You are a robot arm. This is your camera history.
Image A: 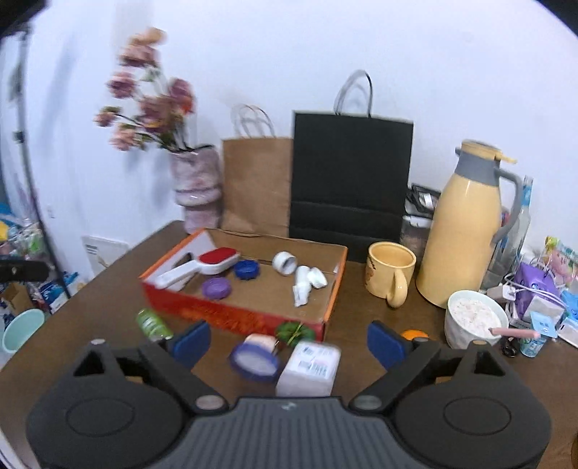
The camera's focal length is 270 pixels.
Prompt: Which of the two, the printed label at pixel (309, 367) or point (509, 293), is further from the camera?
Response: Point (509, 293) is further.

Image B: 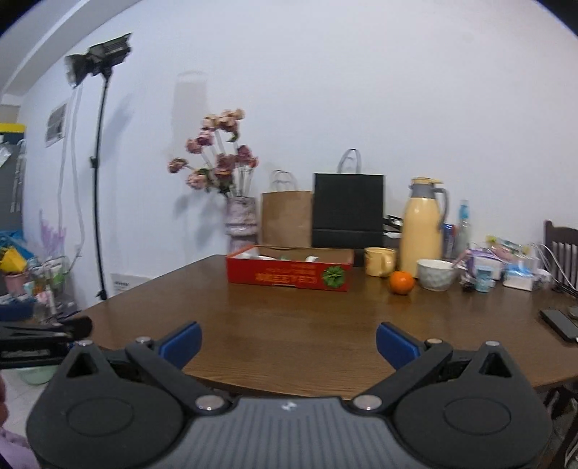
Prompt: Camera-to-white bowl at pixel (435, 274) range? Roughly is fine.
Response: Looks like 628 millimeters.

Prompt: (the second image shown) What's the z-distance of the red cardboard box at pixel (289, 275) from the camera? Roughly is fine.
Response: Somewhere near 684 millimeters.

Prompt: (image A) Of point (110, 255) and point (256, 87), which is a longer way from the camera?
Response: Farther: point (110, 255)

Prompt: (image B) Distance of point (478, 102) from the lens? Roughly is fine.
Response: 790 millimeters or so.

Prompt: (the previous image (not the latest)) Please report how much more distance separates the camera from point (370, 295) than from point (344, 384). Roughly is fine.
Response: Point (370, 295) is farther by 174 millimeters.

